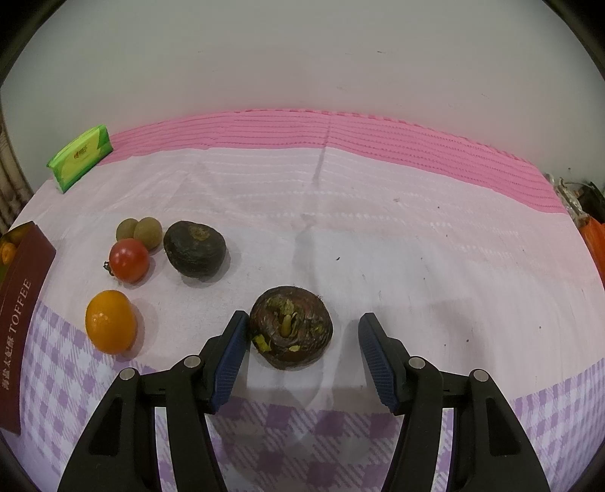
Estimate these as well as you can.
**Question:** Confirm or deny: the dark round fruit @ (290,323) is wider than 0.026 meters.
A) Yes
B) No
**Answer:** A

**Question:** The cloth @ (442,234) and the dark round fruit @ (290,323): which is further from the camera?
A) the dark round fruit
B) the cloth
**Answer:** B

